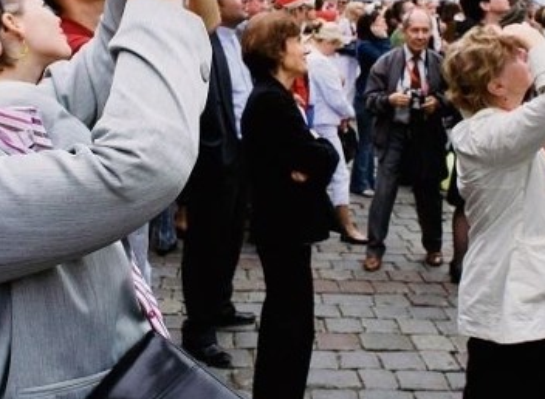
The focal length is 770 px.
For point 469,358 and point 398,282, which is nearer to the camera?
point 469,358

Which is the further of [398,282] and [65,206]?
[398,282]

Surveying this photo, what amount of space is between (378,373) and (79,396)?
3.38 m

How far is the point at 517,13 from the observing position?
469cm

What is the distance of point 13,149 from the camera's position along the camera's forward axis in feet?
4.46

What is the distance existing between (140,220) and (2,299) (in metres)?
0.30

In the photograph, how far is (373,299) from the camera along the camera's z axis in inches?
226

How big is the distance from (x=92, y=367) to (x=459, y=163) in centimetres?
227

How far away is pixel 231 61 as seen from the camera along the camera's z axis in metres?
5.15

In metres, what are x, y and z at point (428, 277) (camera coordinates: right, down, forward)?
(1.26, 0.63, 6.28)

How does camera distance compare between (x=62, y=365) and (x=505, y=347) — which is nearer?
(x=62, y=365)

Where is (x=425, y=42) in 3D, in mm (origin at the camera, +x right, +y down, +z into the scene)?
(1342, -1388, 6757)

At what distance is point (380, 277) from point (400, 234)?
1333mm

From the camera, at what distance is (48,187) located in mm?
1075

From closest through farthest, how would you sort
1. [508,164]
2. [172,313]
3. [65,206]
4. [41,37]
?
1. [65,206]
2. [41,37]
3. [508,164]
4. [172,313]

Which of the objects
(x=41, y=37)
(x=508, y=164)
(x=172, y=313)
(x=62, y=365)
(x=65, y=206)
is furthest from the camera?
(x=172, y=313)

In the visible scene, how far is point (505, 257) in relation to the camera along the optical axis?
10.2ft

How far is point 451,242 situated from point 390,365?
116 inches

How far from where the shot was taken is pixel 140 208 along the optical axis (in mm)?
1113

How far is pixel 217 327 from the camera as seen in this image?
5.08m

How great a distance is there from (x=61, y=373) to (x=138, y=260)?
2010 millimetres

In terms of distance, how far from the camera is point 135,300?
1439 mm

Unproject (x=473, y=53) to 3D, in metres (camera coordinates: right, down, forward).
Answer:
(0.82, -0.60, 3.14)
